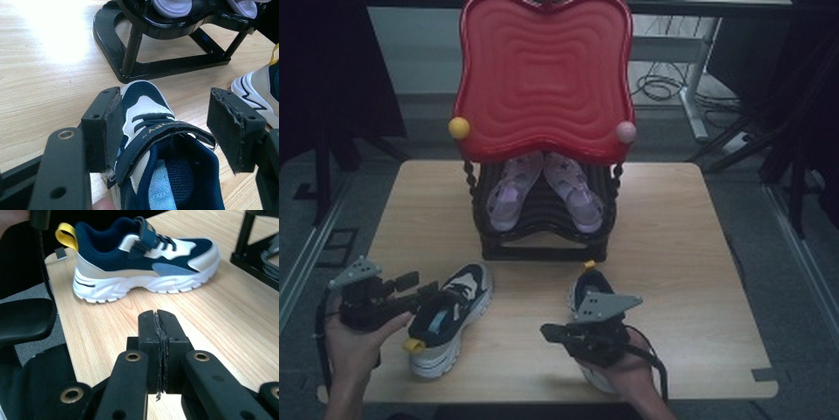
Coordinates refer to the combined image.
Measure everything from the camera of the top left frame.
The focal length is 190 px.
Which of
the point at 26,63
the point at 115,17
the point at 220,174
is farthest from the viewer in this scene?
the point at 115,17

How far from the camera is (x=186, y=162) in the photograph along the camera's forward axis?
0.534 ft

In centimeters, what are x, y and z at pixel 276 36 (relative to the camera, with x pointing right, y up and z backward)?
(56.0, 28.0, -72.7)

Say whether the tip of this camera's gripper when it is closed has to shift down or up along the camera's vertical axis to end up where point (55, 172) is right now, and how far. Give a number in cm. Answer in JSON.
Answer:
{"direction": "down", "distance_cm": 1.8}

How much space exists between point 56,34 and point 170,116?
0.248 metres

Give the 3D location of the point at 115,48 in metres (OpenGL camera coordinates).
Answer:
(-0.040, 0.095, -0.321)

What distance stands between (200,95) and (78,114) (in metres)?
0.198

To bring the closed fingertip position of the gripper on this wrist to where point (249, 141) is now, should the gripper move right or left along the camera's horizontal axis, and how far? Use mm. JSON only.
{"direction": "right", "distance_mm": 28}

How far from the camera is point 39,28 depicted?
0.324 m

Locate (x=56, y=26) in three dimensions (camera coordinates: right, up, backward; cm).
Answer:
(-14.3, 13.5, -33.7)

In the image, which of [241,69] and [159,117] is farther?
[241,69]

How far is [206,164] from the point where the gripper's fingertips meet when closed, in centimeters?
6.5

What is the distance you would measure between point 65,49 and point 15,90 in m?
0.104

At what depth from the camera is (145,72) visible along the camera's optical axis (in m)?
0.303

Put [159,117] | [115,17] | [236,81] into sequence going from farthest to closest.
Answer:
[115,17]
[236,81]
[159,117]

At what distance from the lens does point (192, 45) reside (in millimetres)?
417

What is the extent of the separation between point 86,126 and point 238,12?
0.328 metres

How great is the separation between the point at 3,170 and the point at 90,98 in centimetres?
12.0

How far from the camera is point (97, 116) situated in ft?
0.265

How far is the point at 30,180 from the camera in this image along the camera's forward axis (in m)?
0.068

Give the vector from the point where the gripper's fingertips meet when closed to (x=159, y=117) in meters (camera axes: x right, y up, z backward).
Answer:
(0.002, -0.011, -0.082)

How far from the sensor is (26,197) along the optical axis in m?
0.066

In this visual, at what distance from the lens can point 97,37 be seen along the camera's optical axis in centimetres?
33.3

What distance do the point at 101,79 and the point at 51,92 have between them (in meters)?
0.070

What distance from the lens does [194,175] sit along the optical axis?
0.157 m

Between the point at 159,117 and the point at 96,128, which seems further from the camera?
the point at 159,117

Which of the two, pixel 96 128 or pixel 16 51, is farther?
pixel 16 51
